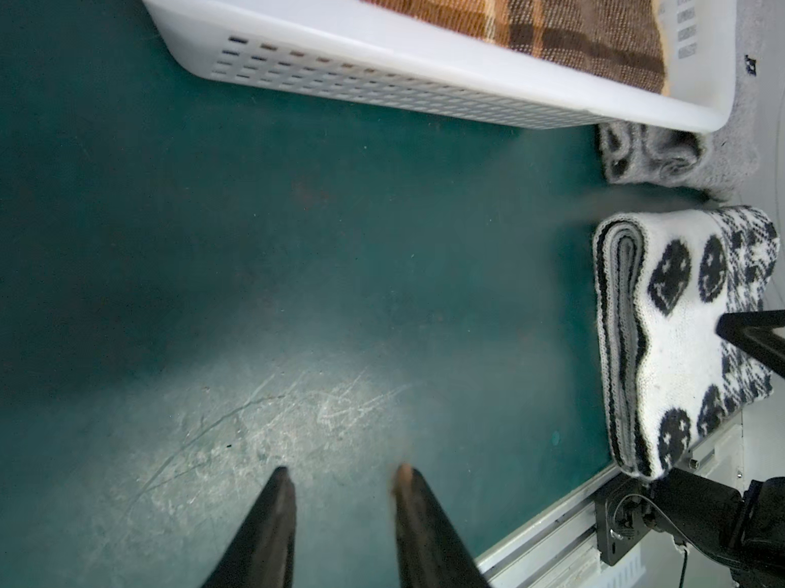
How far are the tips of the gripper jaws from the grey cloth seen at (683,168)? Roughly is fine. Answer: around 39 centimeters
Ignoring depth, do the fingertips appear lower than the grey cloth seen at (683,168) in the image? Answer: yes
